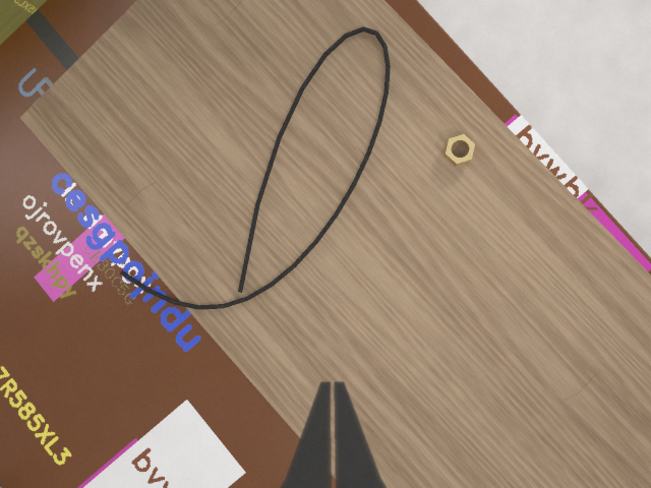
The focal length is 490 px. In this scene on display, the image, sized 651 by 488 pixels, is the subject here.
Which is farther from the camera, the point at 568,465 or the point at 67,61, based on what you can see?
the point at 67,61

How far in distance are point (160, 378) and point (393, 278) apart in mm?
200

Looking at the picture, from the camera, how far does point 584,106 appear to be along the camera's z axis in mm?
1055

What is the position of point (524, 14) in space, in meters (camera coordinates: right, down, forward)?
(0.435, -0.502, 1.068)

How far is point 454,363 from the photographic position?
1.196ft

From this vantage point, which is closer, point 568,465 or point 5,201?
point 568,465

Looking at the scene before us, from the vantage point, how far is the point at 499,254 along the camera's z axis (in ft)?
1.187

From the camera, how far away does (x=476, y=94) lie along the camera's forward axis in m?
0.365

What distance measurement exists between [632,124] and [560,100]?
157 mm

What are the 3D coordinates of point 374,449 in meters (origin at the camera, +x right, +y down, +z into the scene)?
(0.037, 0.156, 0.370)

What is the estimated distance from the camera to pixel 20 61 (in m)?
0.400

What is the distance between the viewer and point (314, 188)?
37.5 cm

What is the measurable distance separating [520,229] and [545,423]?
0.471ft

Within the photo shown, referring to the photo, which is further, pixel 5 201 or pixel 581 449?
pixel 5 201

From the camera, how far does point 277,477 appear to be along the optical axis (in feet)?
1.240

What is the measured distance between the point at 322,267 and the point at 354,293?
1.22 inches

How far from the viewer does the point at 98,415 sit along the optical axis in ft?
1.287
